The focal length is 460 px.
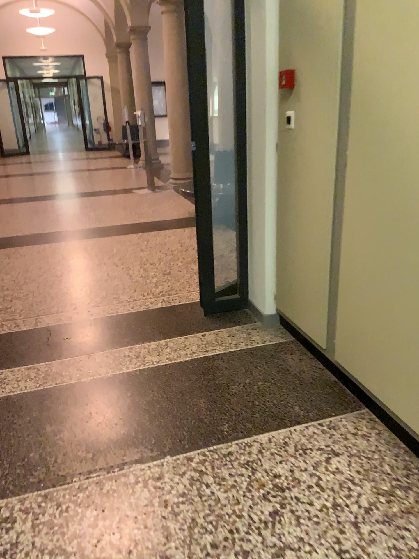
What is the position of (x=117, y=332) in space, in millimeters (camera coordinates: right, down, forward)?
(-597, 385, 3053)

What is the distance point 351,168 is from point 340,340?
851mm

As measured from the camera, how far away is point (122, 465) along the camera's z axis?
6.34 feet

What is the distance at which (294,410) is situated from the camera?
7.27ft

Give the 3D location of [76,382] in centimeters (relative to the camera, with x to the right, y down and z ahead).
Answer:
(-72, 59, 253)

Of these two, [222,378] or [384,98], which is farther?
[222,378]

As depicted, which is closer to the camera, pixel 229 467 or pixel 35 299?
pixel 229 467

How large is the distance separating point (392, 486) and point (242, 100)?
219 centimetres

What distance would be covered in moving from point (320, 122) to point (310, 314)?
1035 millimetres

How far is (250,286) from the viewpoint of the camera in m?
3.25

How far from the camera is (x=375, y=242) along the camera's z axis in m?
1.91

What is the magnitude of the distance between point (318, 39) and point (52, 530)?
7.47 feet

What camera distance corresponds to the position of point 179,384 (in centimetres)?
246

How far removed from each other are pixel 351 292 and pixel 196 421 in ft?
3.08

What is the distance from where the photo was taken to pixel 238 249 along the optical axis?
3.20m

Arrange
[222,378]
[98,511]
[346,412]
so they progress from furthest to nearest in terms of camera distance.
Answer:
[222,378] > [346,412] > [98,511]

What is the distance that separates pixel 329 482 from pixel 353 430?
338 mm

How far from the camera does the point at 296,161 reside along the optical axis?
97.7 inches

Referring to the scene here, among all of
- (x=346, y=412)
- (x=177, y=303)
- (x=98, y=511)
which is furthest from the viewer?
(x=177, y=303)

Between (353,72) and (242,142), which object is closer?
(353,72)

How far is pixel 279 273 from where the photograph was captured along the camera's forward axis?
2.92 m

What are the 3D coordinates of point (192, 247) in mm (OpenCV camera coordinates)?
(-165, -266, 4645)

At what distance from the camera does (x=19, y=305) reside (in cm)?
353
